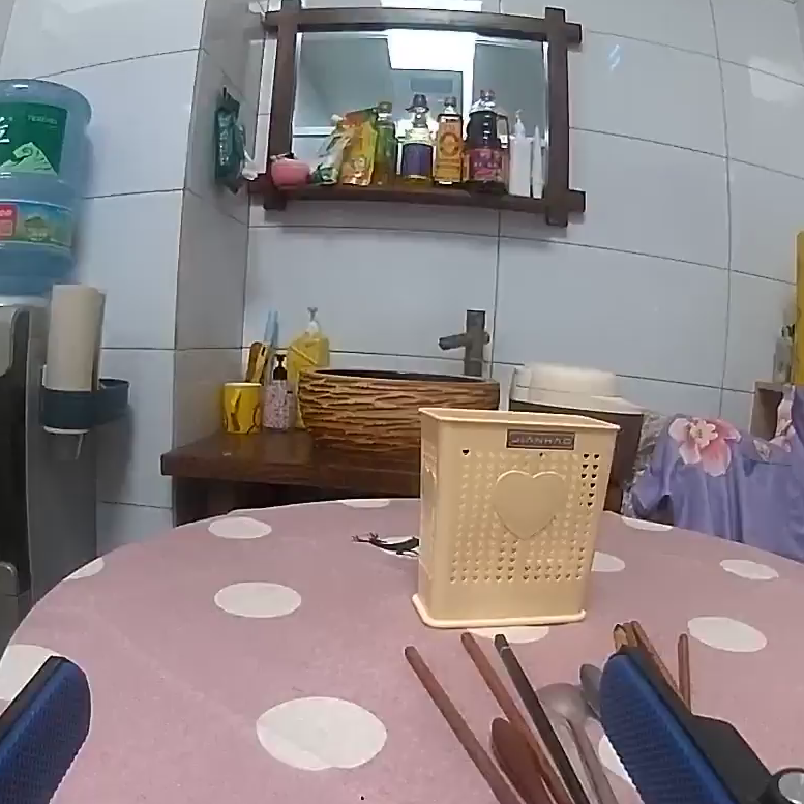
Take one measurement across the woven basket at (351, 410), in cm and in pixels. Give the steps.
Physical span ≈ 14.3 cm
Opposite edges: (394, 457), (400, 373)
Span in pixels = √((400 − 394)² + (457 − 373)²) = 84 px
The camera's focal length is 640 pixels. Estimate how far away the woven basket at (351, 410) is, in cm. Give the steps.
Depth = focal length × physical span ÷ span in pixels = 640 × 14.3 ÷ 84 = 109.0 cm
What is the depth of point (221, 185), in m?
1.214
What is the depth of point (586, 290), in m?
1.353
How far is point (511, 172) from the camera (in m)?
1.245
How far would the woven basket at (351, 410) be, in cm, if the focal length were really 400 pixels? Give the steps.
Depth = focal length × physical span ÷ span in pixels = 400 × 14.3 ÷ 84 = 68.1 cm
